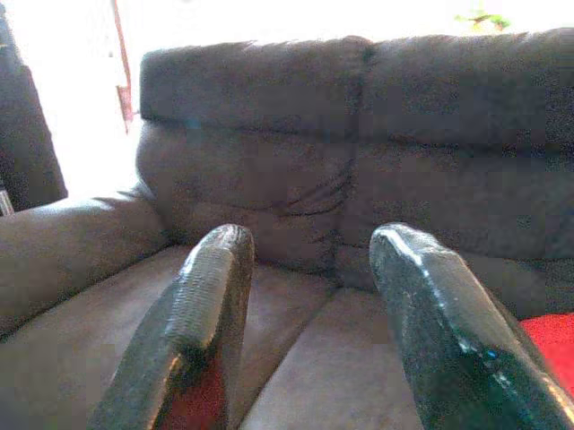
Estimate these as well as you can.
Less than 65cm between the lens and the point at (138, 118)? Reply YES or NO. NO
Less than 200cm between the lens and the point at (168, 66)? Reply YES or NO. YES
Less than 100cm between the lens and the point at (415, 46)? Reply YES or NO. YES
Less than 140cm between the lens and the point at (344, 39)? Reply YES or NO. YES
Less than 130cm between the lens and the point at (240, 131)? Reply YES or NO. YES
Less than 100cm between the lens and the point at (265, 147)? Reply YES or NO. YES
